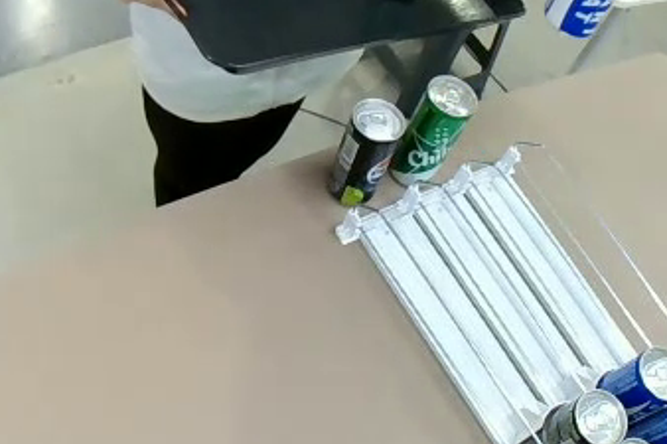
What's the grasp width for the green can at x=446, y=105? 5.0 centimeters.
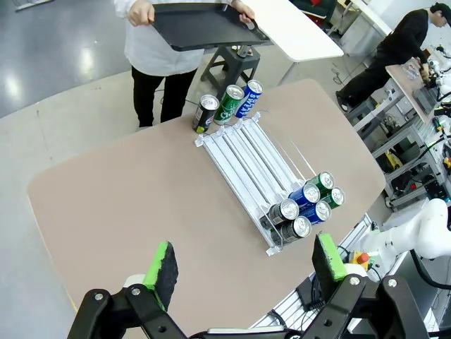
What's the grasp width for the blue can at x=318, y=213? 6.1 centimeters.
